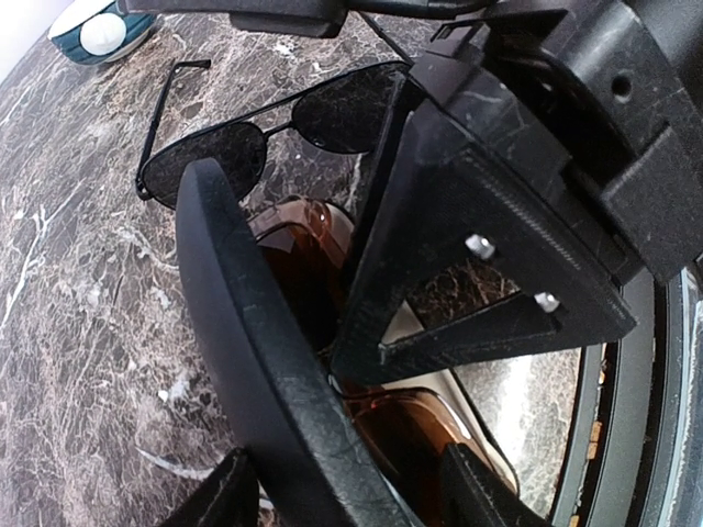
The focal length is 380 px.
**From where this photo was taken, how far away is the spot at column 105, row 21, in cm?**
22.4 centimeters

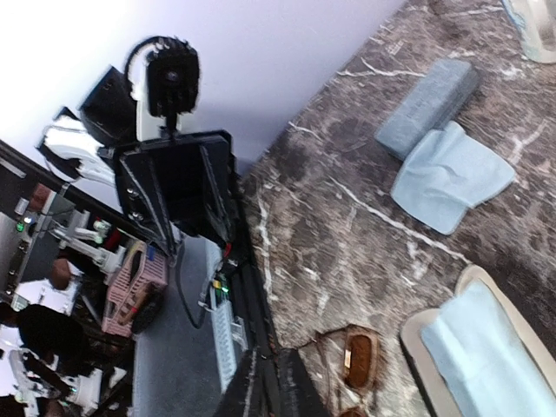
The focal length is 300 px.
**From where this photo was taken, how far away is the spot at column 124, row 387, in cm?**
64.1 centimeters

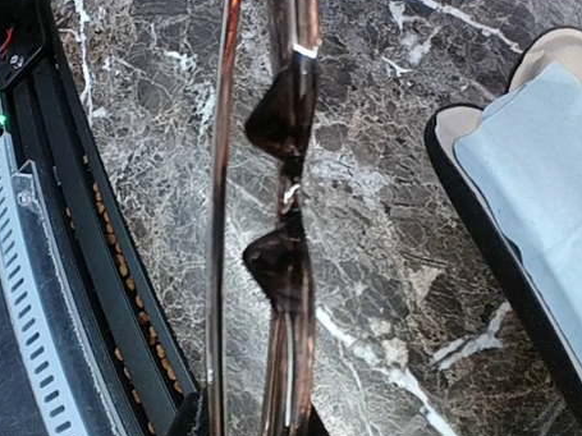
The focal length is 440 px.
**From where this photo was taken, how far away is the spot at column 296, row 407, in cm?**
6.8 centimeters

